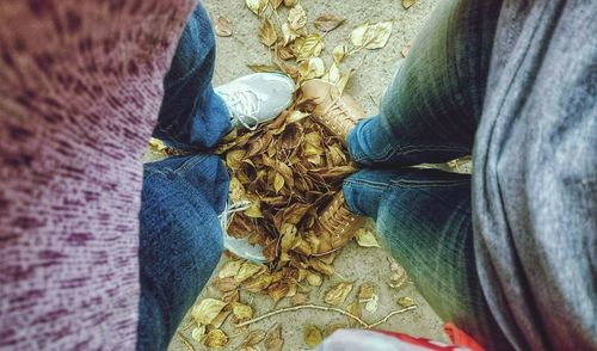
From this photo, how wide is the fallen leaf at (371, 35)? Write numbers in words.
Seven centimetres.
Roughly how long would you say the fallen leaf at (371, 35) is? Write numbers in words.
Ten centimetres.
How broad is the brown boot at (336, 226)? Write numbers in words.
Nine centimetres.
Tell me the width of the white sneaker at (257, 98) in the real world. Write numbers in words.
Twelve centimetres.
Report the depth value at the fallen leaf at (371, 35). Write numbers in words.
One hundred seventy-eight centimetres.
